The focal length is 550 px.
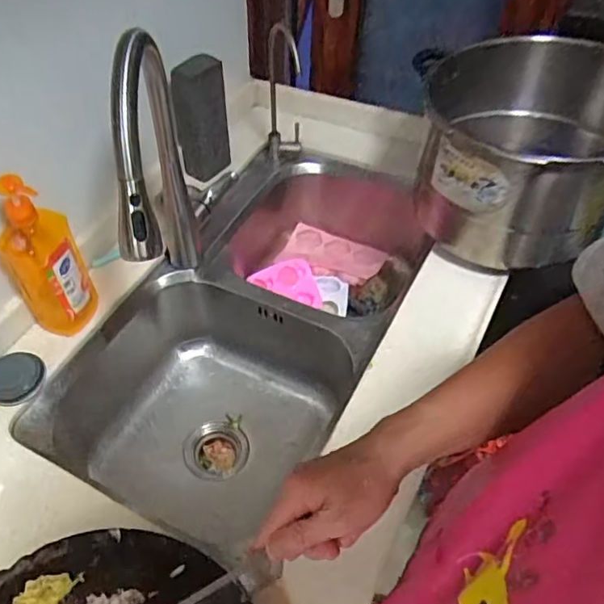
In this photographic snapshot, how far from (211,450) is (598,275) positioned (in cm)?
70.2

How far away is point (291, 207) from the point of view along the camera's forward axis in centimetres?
120.4

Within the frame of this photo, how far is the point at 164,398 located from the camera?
0.989 m

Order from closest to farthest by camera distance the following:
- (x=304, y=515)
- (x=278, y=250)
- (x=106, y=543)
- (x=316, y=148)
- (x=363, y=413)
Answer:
(x=304, y=515) < (x=106, y=543) < (x=363, y=413) < (x=316, y=148) < (x=278, y=250)

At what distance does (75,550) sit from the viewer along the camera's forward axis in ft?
1.812

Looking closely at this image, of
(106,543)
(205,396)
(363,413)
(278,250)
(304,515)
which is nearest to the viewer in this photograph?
(304,515)

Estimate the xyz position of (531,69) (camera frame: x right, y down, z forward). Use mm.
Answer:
(340, -348, 919)

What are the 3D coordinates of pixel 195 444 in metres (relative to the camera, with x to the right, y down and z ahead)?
(-0.189, 0.252, 0.940)

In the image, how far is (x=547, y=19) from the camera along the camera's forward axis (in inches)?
36.51

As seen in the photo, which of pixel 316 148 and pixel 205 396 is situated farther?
pixel 316 148

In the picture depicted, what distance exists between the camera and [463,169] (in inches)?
30.76

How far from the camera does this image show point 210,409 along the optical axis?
0.981 meters

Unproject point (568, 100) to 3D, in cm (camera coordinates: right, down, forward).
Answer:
(40.3, -30.6, 94.1)

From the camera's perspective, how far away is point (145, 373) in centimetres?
100.3

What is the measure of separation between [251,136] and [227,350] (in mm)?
521

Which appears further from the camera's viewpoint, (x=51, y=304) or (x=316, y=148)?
(x=316, y=148)

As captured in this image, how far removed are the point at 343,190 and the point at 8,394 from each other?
749 mm

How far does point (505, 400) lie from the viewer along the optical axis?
44.9 cm

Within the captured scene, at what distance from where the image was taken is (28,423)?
737 mm

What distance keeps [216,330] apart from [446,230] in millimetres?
442

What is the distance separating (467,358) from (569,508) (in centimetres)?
50.4

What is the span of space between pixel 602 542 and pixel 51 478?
61.3cm

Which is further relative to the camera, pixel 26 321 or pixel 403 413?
pixel 26 321
